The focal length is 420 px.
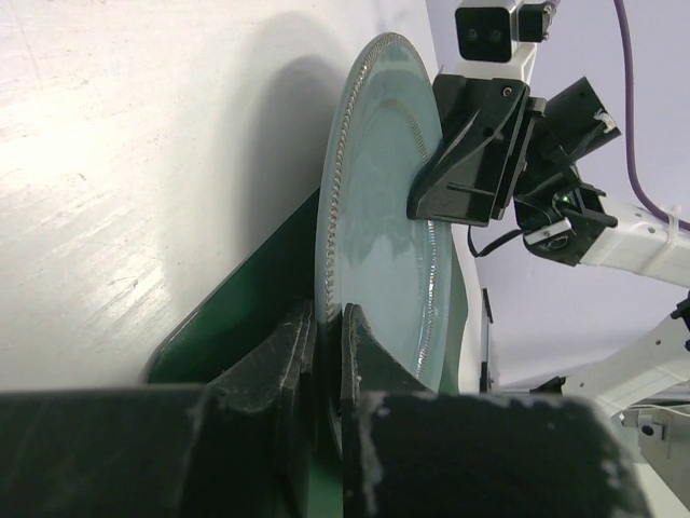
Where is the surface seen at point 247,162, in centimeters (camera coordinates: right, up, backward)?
(-3.3, 3.2, -13.5)

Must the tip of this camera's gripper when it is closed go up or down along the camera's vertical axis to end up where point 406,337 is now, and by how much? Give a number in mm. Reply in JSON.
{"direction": "down", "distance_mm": 27}

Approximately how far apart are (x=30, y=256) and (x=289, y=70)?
128 millimetres

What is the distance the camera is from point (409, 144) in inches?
9.34

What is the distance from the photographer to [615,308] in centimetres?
84.7

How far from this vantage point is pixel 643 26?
601 millimetres

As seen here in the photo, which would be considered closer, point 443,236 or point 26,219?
point 26,219

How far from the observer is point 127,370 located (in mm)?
86

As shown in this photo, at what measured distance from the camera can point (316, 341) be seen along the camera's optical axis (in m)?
0.108

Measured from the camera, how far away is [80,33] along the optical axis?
8.5 cm

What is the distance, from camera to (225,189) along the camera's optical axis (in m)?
0.123

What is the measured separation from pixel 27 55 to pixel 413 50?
16.8 cm

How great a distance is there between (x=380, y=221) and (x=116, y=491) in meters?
0.192

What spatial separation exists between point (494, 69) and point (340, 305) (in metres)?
0.253

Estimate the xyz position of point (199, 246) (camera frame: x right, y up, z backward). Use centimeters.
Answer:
(-3.9, 0.4, -11.1)

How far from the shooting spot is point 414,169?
253mm

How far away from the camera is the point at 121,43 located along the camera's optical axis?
94 mm

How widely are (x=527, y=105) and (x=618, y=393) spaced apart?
43.9 centimetres

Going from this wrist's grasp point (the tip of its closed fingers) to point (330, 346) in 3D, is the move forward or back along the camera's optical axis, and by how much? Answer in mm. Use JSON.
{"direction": "back", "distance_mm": 37}

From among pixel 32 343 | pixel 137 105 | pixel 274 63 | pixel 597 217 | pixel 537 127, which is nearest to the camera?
pixel 32 343

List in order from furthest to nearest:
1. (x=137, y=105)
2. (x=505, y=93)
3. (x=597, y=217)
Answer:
(x=597, y=217)
(x=505, y=93)
(x=137, y=105)

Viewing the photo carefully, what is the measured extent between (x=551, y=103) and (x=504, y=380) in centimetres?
84.1

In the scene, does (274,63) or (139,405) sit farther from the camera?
(274,63)

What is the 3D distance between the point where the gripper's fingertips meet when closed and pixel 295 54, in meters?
0.109

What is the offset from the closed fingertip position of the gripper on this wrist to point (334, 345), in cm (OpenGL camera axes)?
(0.1, -0.6, 3.5)

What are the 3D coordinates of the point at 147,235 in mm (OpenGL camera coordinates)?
(-46, 6, -95)

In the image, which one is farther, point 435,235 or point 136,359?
point 435,235
